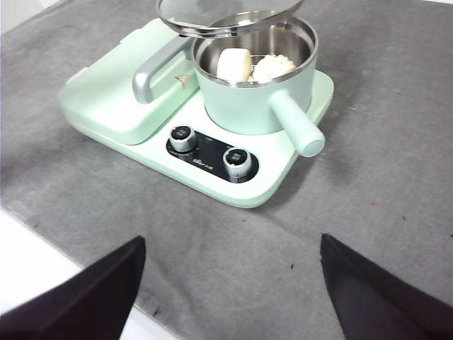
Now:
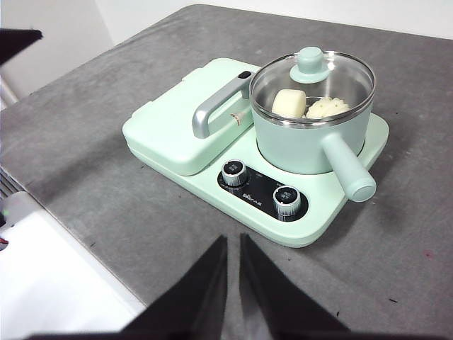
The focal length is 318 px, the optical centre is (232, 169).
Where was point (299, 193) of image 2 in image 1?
[249, 153]
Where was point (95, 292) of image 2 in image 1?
[44, 274]
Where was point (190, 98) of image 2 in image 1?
[130, 62]
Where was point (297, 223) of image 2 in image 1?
[249, 184]
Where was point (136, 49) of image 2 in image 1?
[69, 13]
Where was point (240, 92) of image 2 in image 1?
[182, 52]
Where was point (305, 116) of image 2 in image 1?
[251, 76]
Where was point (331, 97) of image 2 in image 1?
[276, 54]
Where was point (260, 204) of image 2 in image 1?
[211, 168]
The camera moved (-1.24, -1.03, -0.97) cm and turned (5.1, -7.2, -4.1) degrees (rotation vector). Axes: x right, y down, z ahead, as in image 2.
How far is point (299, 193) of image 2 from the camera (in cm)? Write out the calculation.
Match in image 1: (249, 153)
Lens distortion: small
Without the rotation = (249, 153) rotated by (-5.1, 7.2, 4.1) degrees = (290, 184)
Shift in x = 290 − 299 = -9 px, too small to triangulate
Depth ≈ 40.2 cm
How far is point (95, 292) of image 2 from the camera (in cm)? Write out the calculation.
Match in image 1: (44, 274)
Lens distortion: small
Without the rotation = (44, 274) rotated by (-5.1, 7.2, 4.1) degrees = (82, 286)
Shift in x = 82 − 95 = -13 px
Pixels from centre = 82 − 232 = -150 px
Depth = (focal length × move right − pixels from centre × move ahead) / shift = (318 × (-1.24) − (-150) × (-0.97)) / (-13) = (-394.32 − 145.5) / (-13) = -539.82 / (-13) = 41.5 cm
